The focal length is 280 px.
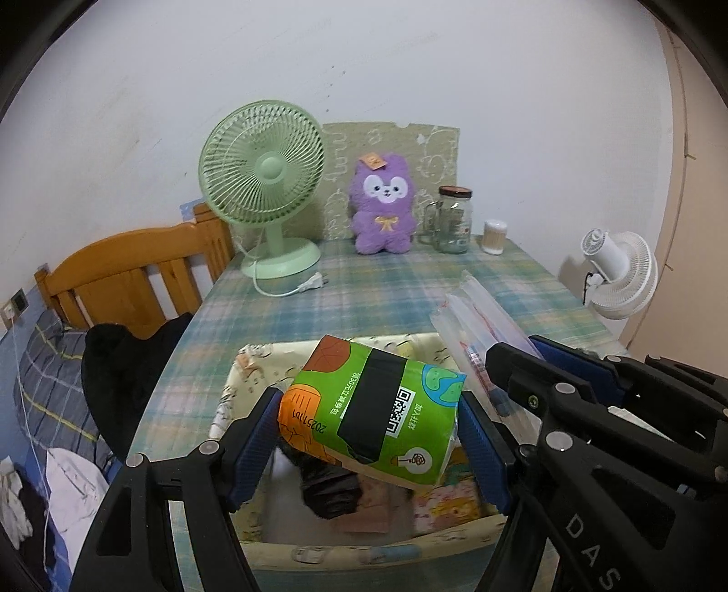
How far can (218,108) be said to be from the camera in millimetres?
423

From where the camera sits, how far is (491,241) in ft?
1.879

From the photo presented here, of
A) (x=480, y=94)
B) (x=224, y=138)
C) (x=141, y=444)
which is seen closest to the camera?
(x=141, y=444)

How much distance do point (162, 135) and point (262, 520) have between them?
760mm

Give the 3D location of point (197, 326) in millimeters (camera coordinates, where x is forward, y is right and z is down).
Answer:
(390, -272, 13)

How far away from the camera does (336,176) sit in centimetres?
56.8

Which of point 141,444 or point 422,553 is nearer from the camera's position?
point 422,553

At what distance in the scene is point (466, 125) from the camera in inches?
20.19

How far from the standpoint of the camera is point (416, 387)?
11.3 centimetres

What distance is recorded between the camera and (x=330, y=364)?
123 millimetres

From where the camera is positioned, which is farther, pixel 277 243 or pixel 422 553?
pixel 277 243

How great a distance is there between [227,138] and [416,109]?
1.356 ft

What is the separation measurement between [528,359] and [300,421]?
91mm

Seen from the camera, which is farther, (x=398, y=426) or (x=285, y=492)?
(x=285, y=492)

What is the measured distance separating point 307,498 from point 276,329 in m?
0.270

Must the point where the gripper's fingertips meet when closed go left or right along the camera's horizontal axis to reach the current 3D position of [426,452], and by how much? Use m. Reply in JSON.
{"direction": "right", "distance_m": 0.022}

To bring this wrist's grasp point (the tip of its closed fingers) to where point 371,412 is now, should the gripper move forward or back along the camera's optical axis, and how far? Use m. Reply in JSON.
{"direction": "back", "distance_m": 0.026}

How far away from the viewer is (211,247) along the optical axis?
0.579 metres

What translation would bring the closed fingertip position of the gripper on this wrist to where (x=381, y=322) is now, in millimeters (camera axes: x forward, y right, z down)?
(258, 21, -29)

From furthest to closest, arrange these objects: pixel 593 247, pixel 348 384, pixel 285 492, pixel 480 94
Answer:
1. pixel 593 247
2. pixel 480 94
3. pixel 285 492
4. pixel 348 384

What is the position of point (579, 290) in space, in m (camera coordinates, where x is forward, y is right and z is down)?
(0.822, 0.792, -0.105)

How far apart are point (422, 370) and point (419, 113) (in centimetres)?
61.7

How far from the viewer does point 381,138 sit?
20.70 inches

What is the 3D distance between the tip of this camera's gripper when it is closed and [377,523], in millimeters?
126

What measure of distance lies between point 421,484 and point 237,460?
0.225 feet

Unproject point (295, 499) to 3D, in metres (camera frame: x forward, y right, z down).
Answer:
(0.188, -0.058, 0.147)

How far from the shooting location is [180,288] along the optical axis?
0.639 m
